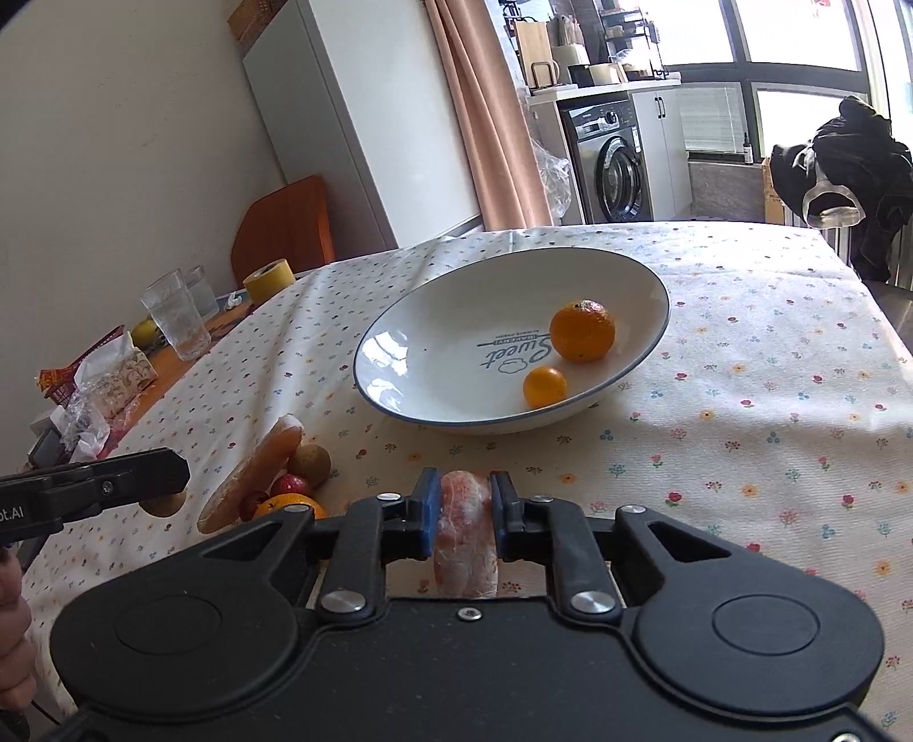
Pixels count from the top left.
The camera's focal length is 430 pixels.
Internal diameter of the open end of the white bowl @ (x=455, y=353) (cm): 19.6
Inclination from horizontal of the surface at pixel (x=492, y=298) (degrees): 36
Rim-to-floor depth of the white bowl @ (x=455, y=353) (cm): 3.4
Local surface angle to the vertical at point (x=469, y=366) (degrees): 88
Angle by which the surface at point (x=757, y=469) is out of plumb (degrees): 90
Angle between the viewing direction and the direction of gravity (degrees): 57
